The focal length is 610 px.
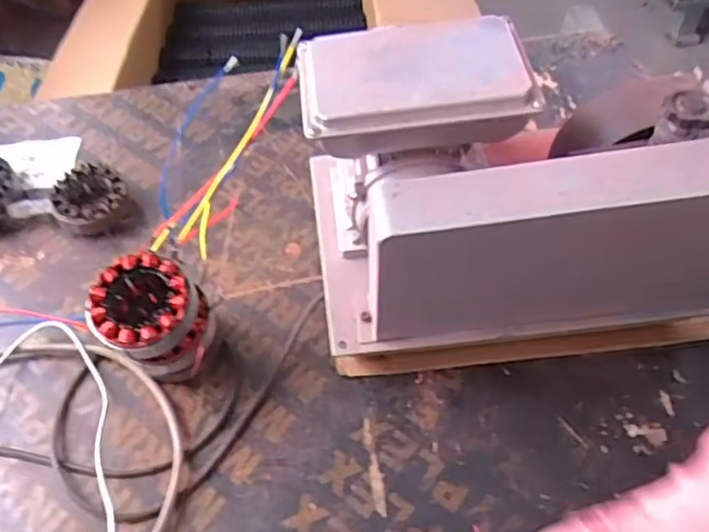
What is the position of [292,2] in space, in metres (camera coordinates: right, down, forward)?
(-0.141, -0.592, 1.368)

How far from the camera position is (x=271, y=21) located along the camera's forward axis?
1.317 meters

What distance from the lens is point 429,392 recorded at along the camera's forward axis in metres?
0.572

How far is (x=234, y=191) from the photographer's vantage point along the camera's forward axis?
705mm

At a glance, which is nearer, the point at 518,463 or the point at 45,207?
the point at 518,463

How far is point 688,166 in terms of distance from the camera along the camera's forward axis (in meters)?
0.454

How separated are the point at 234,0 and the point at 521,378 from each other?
1129mm

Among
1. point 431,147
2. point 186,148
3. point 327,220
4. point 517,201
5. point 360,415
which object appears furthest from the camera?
point 186,148

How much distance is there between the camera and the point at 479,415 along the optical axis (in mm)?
561

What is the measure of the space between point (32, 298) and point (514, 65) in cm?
52.7

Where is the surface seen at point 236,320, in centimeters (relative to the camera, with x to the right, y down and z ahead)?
(-12.0, 5.6, 61.7)

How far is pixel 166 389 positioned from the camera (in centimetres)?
57.1

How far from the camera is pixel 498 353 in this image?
587mm

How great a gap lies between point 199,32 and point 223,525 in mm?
1144

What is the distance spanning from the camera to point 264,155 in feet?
2.487

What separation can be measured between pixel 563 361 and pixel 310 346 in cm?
23.8

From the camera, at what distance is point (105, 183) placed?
70.6cm

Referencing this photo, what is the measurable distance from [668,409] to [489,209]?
0.271 m

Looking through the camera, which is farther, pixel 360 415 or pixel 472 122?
pixel 360 415

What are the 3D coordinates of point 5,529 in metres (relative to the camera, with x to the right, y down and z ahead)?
(-0.297, 0.224, 0.502)

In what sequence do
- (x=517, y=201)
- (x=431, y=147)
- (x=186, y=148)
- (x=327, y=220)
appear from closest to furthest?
(x=517, y=201), (x=431, y=147), (x=327, y=220), (x=186, y=148)

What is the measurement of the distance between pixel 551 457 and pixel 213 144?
51.9 cm

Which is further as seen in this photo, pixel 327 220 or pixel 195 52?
pixel 195 52
